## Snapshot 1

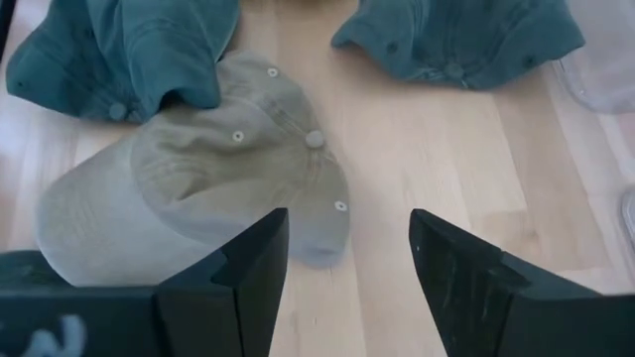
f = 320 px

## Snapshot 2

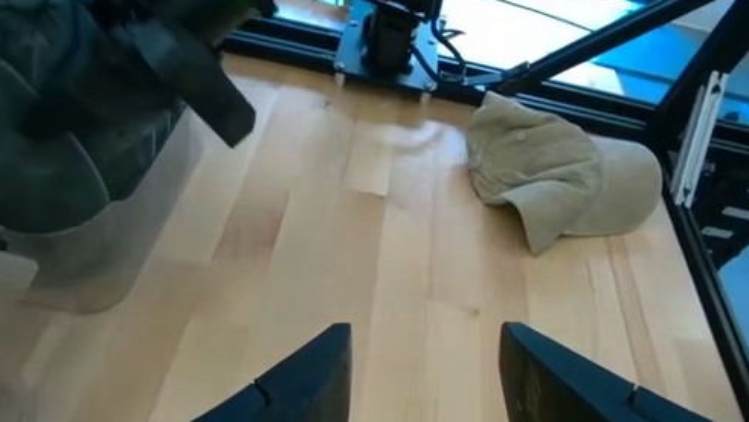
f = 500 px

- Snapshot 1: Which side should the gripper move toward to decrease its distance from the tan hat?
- left
